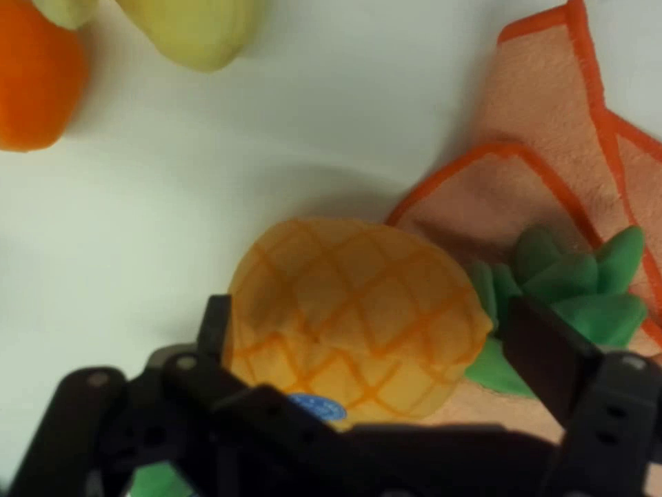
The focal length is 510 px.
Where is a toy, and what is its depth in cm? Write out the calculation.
Position in the image: (361, 326)
Edges: (239, 264), (463, 372)
Size in pixels = √((463 − 239)² + (372 − 264)²) = 249 px
Real size ≈ 8.6 cm
Distance from the camera = focal length × real size ÷ size in pixels = 510 × 8.6 ÷ 249 = 17.6 cm
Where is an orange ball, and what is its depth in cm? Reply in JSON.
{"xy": [5, 59], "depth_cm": 17.7}
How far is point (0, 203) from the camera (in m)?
0.238
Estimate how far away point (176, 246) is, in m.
0.241
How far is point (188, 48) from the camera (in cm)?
17.0
